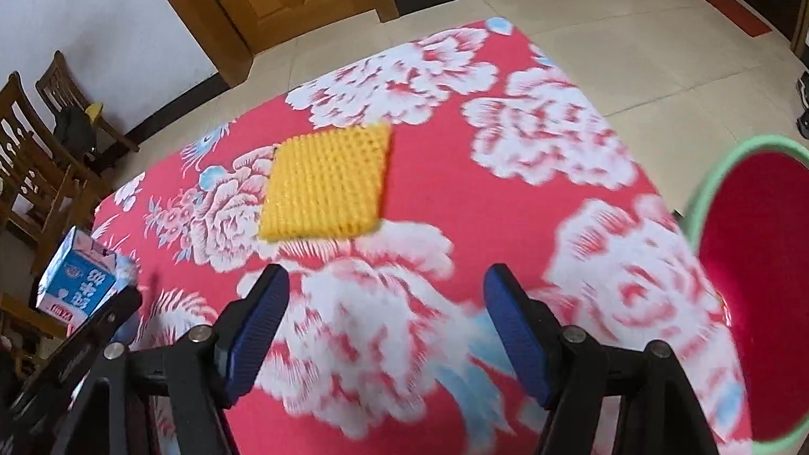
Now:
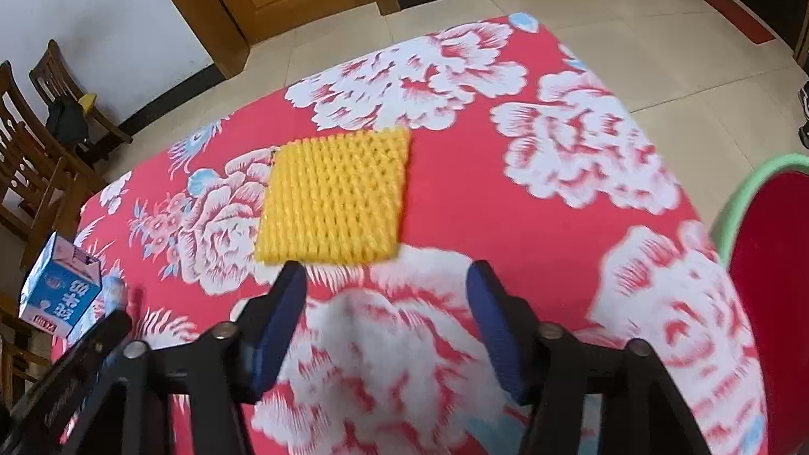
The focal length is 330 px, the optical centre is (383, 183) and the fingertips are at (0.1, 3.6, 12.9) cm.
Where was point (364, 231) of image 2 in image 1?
[350, 209]
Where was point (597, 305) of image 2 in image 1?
[553, 268]
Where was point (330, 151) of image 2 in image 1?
[323, 145]
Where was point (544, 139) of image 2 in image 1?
[509, 128]
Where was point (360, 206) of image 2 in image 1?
[347, 189]
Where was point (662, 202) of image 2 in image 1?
[617, 179]
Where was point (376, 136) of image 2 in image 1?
[362, 130]
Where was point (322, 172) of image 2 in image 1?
[316, 162]
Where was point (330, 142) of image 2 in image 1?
[323, 137]
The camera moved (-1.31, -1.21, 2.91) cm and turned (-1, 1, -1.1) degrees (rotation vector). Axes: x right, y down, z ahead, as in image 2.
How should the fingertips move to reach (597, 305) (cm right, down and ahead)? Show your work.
In image 1: (553, 268)
Lens distortion: too large to triangulate
Depth ≈ 11.0 cm
Right of the camera ≈ 9.0 cm
Down from the camera ≈ 5.1 cm
From the fingertips = (right, down, depth) - fingertips = (9.0, 5.1, 11.0) - (0.1, 3.6, 12.9) = (8.9, 1.5, -1.9) cm
Between the fingers? no
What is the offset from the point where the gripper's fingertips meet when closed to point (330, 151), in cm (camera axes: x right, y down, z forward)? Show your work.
In image 1: (323, 145)
Lens distortion: too large to triangulate
Depth ≈ 18.4 cm
Right of the camera = (x - centre x) · depth / focal length = (330 - 383) · 18.4 / 330 = -3.0 cm
Down from the camera = (y - centre y) · depth / focal length = (151 - 183) · 18.4 / 330 = -1.8 cm
From the fingertips = (right, down, depth) - fingertips = (-3.0, -1.8, 18.4) - (0.1, 3.6, 12.9) = (-3.1, -5.4, 5.5) cm
Between the fingers? no
